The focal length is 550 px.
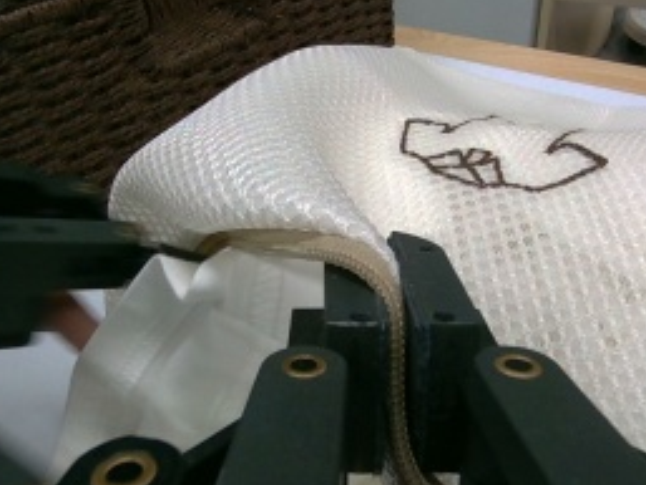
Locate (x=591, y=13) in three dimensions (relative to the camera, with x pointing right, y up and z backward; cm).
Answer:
(77.7, 66.1, -155.5)

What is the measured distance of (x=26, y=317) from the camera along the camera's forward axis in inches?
5.82

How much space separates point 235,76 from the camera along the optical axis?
349mm

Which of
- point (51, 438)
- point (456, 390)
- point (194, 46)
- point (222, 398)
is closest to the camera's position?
point (456, 390)

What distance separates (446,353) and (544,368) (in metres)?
0.013

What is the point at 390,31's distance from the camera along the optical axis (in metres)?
0.451

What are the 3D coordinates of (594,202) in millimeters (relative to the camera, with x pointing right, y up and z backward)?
(81, 12, -161)

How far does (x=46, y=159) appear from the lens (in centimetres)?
28.1

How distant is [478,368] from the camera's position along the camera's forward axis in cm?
6.9

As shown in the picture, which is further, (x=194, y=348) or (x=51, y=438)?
(x=51, y=438)

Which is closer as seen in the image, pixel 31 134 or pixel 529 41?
pixel 31 134

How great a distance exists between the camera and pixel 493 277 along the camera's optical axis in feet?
0.447

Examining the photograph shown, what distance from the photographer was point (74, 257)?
0.140 meters

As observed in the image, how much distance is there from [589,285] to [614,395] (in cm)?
3.1

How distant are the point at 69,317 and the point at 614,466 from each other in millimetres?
151

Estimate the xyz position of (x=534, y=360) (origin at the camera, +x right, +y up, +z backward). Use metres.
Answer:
(0.028, -0.016, -0.071)

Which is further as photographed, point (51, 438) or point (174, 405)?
point (51, 438)

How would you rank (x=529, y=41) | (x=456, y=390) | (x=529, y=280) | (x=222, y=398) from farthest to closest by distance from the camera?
(x=529, y=41)
(x=529, y=280)
(x=222, y=398)
(x=456, y=390)

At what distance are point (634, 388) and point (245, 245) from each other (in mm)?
88

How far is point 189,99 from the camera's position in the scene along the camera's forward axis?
0.330 metres

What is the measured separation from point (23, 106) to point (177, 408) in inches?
8.35

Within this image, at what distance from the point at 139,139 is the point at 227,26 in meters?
0.088

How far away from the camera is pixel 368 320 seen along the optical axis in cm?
8.0
